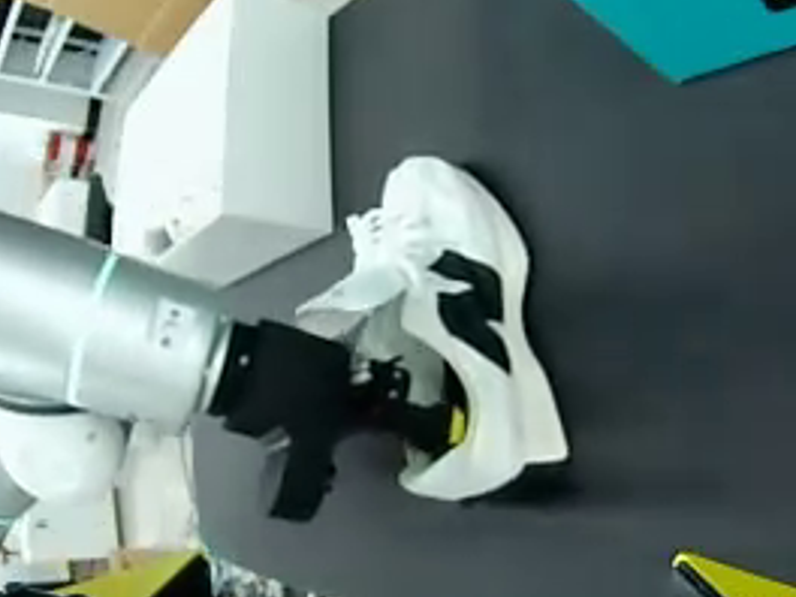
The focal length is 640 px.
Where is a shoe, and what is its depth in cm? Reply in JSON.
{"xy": [429, 293], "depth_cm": 44.2}
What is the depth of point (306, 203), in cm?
66.8
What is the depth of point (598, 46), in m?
0.460
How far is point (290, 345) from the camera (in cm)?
38.2
